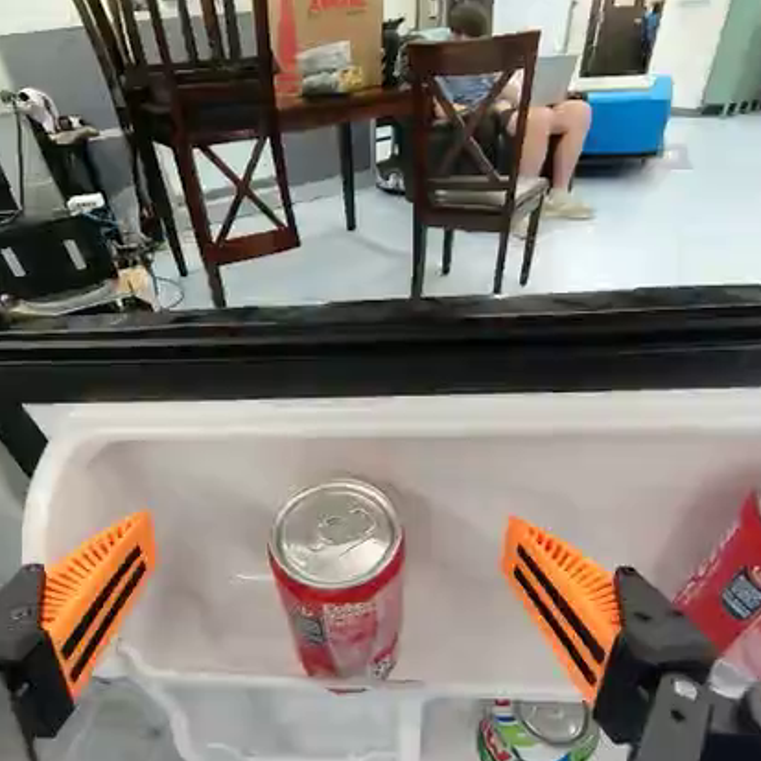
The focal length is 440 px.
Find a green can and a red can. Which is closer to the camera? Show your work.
Green can: at (522, 750), depth ≈ 27.6 cm
Red can: at (341, 585), depth ≈ 16.1 cm
Compare the depths: 16.1 < 27.6
Answer: red can
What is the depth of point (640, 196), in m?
2.92
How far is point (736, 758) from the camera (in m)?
0.10
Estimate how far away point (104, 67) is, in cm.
185.9
